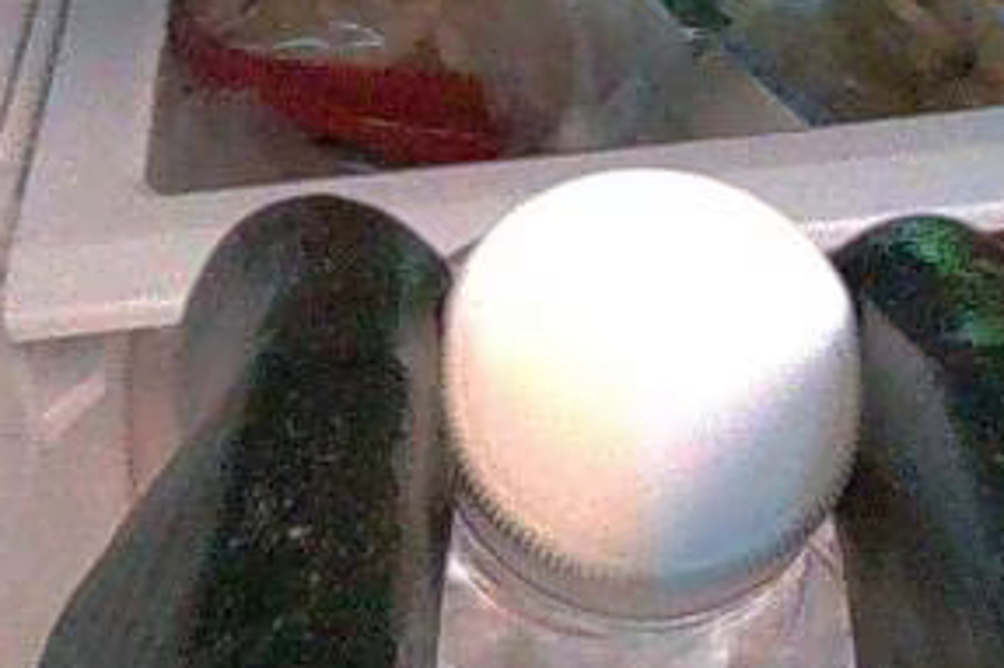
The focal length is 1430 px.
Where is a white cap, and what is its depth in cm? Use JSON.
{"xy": [652, 347], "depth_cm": 8.7}
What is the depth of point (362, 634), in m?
0.062
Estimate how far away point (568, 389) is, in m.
0.086
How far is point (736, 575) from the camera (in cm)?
8.5
